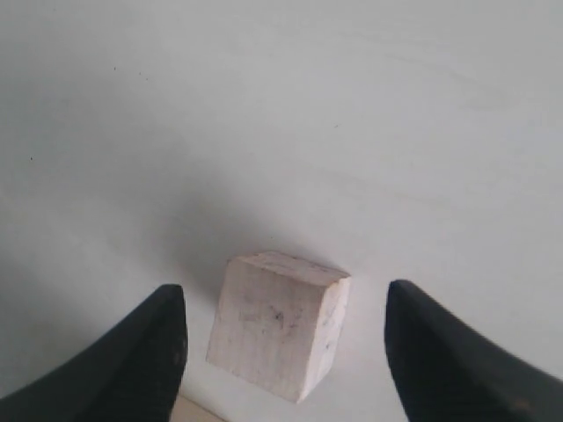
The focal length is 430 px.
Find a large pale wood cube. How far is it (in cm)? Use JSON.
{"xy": [282, 302], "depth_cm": 15.3}
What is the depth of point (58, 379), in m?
0.074
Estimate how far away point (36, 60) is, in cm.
27.6
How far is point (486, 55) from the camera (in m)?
0.170
